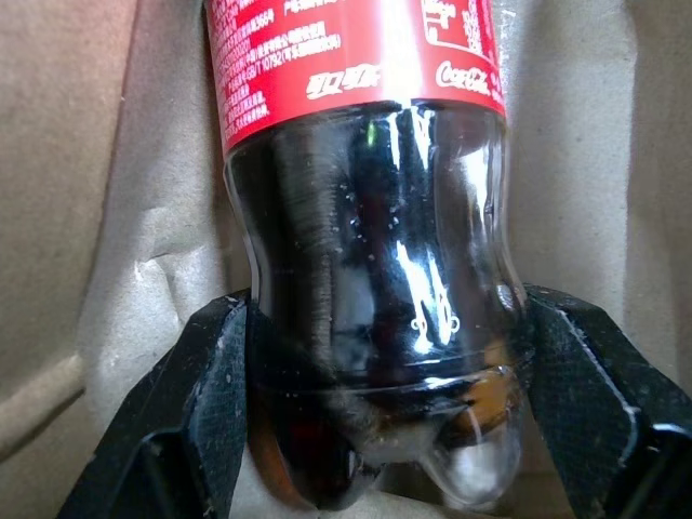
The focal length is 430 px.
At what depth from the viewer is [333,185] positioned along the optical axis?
0.231 feet

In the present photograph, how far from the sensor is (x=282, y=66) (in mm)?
69

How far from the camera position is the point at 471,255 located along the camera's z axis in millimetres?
75

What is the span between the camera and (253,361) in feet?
0.262

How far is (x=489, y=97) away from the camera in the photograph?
0.248ft

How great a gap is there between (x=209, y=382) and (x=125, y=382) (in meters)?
0.029

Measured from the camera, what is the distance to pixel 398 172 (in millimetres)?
69

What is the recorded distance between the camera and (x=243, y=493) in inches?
3.67

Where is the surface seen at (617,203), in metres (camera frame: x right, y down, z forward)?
(0.068, -0.014, 0.104)

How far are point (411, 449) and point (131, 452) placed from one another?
44mm

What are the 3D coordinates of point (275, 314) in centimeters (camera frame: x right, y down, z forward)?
(-1.2, 1.0, 7.7)

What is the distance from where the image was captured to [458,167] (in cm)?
7.3

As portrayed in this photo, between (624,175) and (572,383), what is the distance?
6.0 cm

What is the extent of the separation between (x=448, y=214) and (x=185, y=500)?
62 mm

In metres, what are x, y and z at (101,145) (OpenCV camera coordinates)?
(-0.045, -0.021, 0.079)

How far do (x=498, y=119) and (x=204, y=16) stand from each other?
0.216 feet

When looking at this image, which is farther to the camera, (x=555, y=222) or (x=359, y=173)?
(x=555, y=222)

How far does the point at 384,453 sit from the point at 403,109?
58 millimetres

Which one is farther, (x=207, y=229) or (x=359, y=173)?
(x=207, y=229)

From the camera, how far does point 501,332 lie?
0.243 ft
